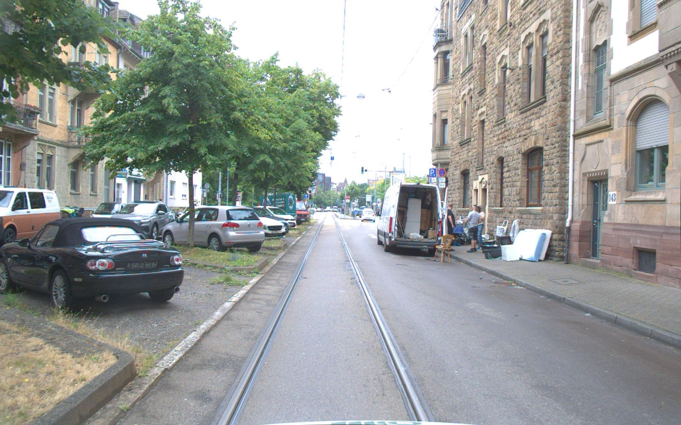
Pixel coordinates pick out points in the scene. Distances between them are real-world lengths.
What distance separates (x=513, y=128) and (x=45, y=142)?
77.1ft

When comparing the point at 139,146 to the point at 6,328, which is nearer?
the point at 6,328

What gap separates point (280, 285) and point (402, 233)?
10.2 meters

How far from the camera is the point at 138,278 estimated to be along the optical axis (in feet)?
25.3

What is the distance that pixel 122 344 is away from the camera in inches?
225

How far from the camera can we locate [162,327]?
23.0ft

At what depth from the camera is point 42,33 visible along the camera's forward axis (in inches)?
199

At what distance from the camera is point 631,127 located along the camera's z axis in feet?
45.1

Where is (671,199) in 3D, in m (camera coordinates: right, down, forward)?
(6.81, -0.18, 11.98)

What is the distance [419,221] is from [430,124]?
659 inches

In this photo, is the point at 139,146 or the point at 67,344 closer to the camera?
the point at 67,344

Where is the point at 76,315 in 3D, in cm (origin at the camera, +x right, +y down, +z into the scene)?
(-305, 114, 646)

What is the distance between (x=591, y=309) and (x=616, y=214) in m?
5.19

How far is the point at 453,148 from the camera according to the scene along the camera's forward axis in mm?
33210

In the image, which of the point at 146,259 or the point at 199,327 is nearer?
the point at 199,327

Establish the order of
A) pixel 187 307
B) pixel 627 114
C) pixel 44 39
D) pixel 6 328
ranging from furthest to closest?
1. pixel 627 114
2. pixel 187 307
3. pixel 6 328
4. pixel 44 39

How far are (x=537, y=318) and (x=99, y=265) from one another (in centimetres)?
641

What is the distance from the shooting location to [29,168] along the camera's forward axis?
2829cm

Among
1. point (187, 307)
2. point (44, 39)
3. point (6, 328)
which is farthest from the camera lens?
point (187, 307)

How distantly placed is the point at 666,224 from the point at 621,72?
4.10 meters

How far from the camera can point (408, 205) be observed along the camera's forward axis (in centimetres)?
2251

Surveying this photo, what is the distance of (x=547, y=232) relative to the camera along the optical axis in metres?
17.7

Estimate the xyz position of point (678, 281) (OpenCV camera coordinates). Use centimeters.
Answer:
(671, 139, 1156)
